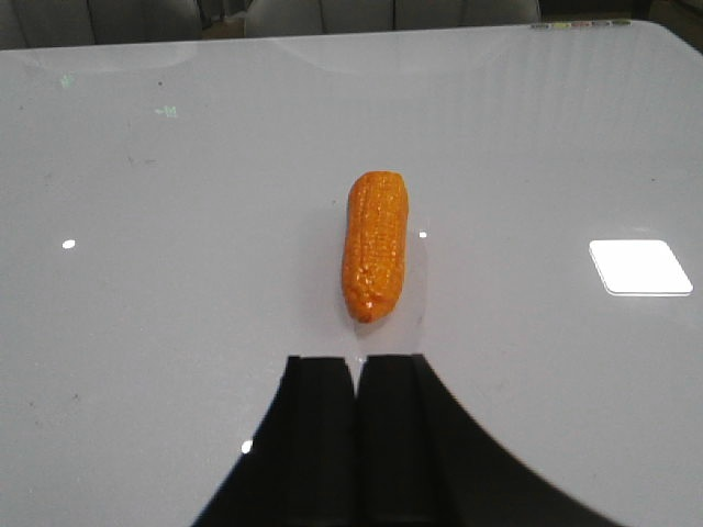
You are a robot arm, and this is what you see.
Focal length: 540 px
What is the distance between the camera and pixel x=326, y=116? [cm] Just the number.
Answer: 58.2
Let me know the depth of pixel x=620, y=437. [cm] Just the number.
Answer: 26.7
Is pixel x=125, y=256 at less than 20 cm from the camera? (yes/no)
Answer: no
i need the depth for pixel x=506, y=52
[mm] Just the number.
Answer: 720
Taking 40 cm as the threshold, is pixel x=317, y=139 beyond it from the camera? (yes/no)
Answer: yes
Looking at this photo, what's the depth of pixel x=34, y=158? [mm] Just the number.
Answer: 536
